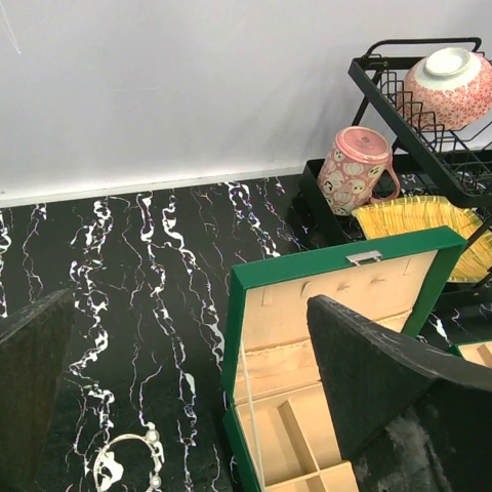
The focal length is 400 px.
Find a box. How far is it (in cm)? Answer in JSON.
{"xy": [278, 331], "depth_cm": 40.5}
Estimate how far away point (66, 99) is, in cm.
54.7
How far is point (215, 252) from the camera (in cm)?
62.2
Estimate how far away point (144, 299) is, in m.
0.56
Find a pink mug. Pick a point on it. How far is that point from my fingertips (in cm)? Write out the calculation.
Where the fingertips would meet: pixel (192, 301), depth ≈ 14.9 cm
Pink mug: pixel (358, 169), depth ≈ 58.3 cm
Forward = object depth − fingertip depth = 58.3 − 14.9 = 43.4 cm
Right of the fingertips ≈ 23.8 cm
Down from the fingertips ≈ -13.7 cm
Total distance = √(forward² + right² + down²) = √(43.4² + 23.8² + (-13.7)²) = 51.4 cm
